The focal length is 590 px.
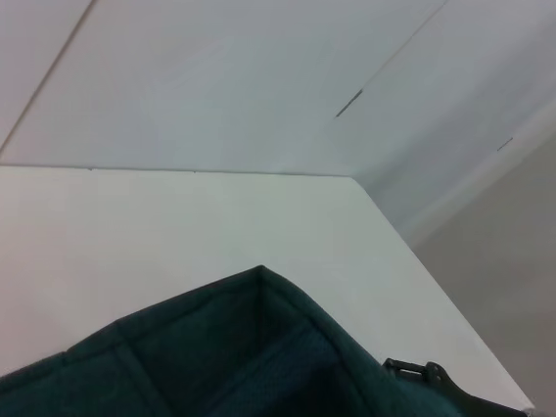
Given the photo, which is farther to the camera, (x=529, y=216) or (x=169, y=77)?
(x=529, y=216)

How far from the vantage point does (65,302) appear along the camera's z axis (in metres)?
0.39

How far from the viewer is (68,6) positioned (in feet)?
1.15

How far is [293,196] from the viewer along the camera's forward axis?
723mm

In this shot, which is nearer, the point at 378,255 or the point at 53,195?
the point at 53,195

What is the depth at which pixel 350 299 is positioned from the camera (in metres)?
0.65

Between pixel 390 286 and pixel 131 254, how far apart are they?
37.5 cm

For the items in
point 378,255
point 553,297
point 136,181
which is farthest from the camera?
point 553,297

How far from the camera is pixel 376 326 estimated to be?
2.107ft

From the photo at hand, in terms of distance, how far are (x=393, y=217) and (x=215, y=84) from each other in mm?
783

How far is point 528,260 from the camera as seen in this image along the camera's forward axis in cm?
141.0

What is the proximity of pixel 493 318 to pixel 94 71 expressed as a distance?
1.26 m

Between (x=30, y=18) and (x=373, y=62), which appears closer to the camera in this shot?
(x=30, y=18)

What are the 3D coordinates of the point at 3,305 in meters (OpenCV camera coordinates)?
(-0.163, 0.058, 0.357)

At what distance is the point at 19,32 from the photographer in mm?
346

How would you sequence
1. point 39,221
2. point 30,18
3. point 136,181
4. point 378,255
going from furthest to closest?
1. point 378,255
2. point 136,181
3. point 39,221
4. point 30,18

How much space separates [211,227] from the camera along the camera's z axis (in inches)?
22.02

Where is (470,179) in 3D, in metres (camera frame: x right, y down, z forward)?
(0.419, -0.063, 1.305)

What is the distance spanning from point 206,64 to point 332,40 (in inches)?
5.19

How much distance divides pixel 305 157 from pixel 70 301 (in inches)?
15.54

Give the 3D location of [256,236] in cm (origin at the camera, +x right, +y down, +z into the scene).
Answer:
(-2.1, 2.8, 60.2)

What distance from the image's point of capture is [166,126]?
0.51 m

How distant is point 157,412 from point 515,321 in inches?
49.54
